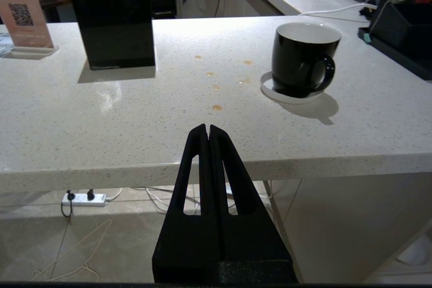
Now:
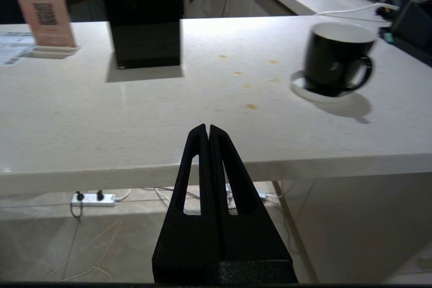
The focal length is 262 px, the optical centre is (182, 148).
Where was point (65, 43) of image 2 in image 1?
[43, 44]
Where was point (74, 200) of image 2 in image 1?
[65, 200]
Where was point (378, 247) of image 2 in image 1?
[358, 248]
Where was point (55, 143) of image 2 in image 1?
[16, 144]
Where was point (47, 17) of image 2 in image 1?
[23, 18]
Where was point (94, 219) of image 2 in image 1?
[84, 219]
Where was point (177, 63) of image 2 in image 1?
[152, 64]
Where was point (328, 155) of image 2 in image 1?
[286, 156]
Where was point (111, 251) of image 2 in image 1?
[99, 251]
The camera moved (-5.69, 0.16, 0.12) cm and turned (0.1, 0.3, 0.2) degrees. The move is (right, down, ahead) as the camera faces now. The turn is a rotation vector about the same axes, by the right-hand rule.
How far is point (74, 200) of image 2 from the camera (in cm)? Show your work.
Same point in image 1: (65, 200)
Lens distortion: small
Without the rotation = (65, 200) rotated by (-0.1, -0.3, -0.2) degrees = (63, 201)
Disparity in x = 63 - 74 = -11 px
Pixels from centre = 63 - 182 = -119 px
Depth = (focal length * move right - pixels from centre * move ahead) / disparity = (262 * (-5.69) - (-119) * 0.12) / (-11) = (-1490.78 - (-14.28)) / (-11) = -1476.5 / (-11) = 134.2 cm
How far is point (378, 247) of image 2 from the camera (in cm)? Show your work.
Same point in image 1: (358, 248)
Lens distortion: too large to triangulate
Depth by eye: about 64.8 cm
